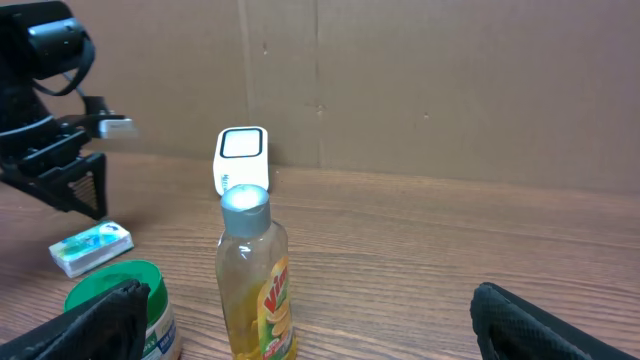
Report the depth value at pixel [61, 261].
a: 8.1 centimeters
b: 80.1 centimeters
c: 37.3 centimeters
d: 17.3 centimeters
Answer:
c: 37.3 centimeters
Report the depth value at pixel [357, 316].
a: 15.0 centimeters
b: 32.0 centimeters
Answer:
b: 32.0 centimeters
Report the depth value at pixel [279, 335].
a: 144.8 centimeters
b: 24.3 centimeters
c: 79.9 centimeters
d: 44.1 centimeters
Answer:
b: 24.3 centimeters
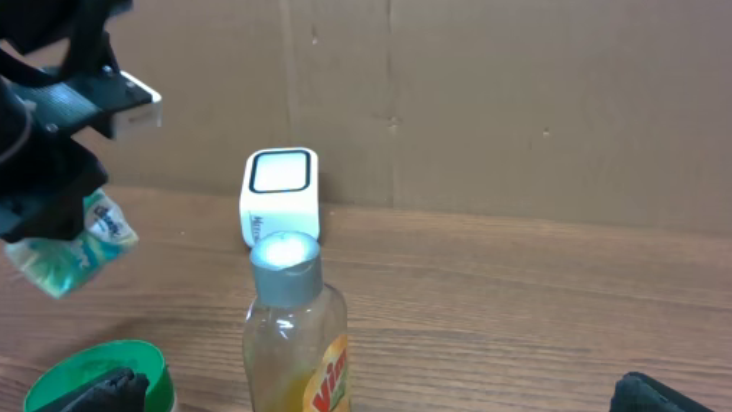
Report the depth value at pixel [430, 39].
a: 36.3 centimeters
b: 56.2 centimeters
Answer:
b: 56.2 centimeters
Report the depth value at pixel [152, 369].
a: 95.1 centimeters
b: 49.3 centimeters
c: 183.5 centimeters
d: 25.5 centimeters
Answer:
d: 25.5 centimeters
Report the depth value at pixel [471, 180].
a: 61.2 centimeters
b: 132.0 centimeters
Answer:
a: 61.2 centimeters
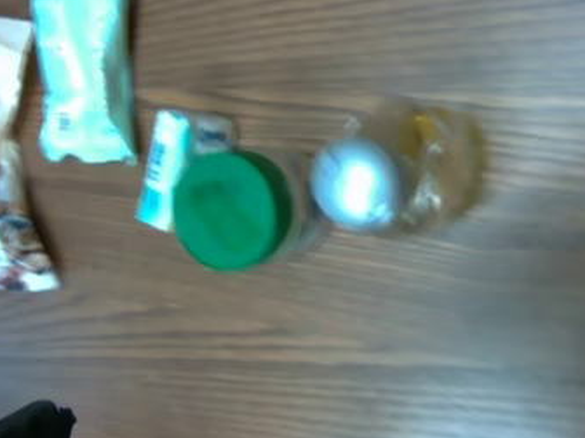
Report the depth value at pixel [432, 315].
a: 35.1 centimeters
b: 13.0 centimeters
c: 21.4 centimeters
Answer:
a: 35.1 centimeters
Report the depth value at pixel [13, 311].
a: 281.7 centimeters
b: 52.2 centimeters
c: 160.6 centimeters
d: 91.5 centimeters
Answer:
b: 52.2 centimeters
Report the depth value at pixel [559, 280].
a: 67.9 centimeters
b: 31.3 centimeters
c: 147.0 centimeters
Answer:
b: 31.3 centimeters
